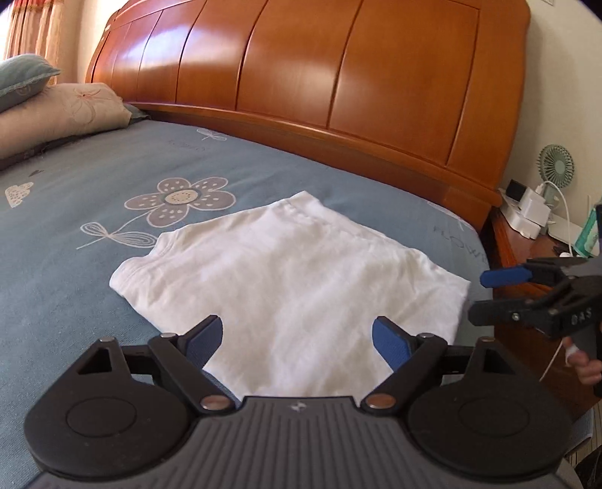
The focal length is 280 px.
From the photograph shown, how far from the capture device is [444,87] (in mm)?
410

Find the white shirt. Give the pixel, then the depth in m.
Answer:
(286, 278), 0.237 m

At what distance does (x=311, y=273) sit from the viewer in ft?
0.81

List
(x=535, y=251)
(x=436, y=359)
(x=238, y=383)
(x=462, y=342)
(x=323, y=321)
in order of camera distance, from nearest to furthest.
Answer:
1. (x=436, y=359)
2. (x=238, y=383)
3. (x=323, y=321)
4. (x=462, y=342)
5. (x=535, y=251)

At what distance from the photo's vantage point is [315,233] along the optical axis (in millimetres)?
292

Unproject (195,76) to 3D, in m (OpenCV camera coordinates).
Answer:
(-0.302, -0.521, 0.663)

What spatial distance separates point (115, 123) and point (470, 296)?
0.97 metres

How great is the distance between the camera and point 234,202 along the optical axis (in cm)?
37.9

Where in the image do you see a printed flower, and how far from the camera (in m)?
(181,201), 0.371 m

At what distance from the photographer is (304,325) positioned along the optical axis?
0.668 ft

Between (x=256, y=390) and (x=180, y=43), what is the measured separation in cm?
96.8

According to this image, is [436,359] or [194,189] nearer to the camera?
[436,359]

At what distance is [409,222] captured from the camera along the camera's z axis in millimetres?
407

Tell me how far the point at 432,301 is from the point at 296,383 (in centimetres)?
16.2

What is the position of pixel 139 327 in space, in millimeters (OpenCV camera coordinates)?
(-129, 59, 197)

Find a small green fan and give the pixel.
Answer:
(556,166)

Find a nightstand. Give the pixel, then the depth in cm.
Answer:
(527,245), 39.2 cm

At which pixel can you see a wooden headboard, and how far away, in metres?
(320,64), 0.506 metres

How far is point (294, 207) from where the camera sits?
33.3 centimetres

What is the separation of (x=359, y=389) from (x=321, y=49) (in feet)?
2.05

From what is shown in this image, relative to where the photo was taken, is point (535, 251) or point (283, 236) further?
point (535, 251)

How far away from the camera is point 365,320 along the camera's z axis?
8.39 inches
